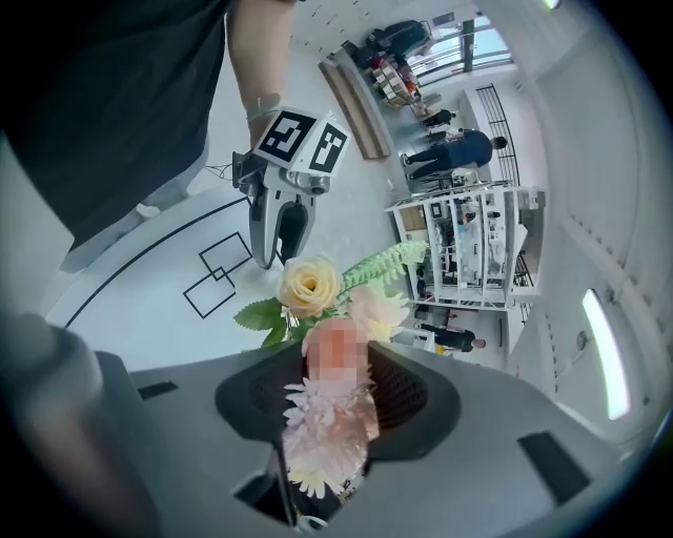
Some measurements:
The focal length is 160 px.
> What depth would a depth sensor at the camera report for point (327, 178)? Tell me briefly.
0.19 m from the camera.
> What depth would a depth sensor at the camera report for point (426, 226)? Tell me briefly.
2.29 m from the camera.
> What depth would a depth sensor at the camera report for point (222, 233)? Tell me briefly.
0.30 m from the camera.
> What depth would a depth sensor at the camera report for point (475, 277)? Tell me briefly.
2.17 m from the camera.
